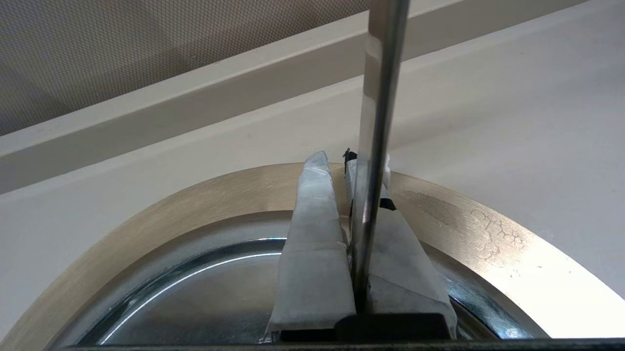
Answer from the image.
Depth reading at the lid seen at (195, 302)? Use millimetres.
137 mm
How far away does point (539, 319) sit from the point where this was shot? Use millimetres.
107 mm
Estimate how far the lid seen at (195, 302) lies from point (494, 135) in the physical scene. Use millimetres.
157 mm
Distance of point (552, 42) from the lens? Use millimetres.
163 mm
Camera-to-point (250, 53) range? Use millimetres.
160 mm
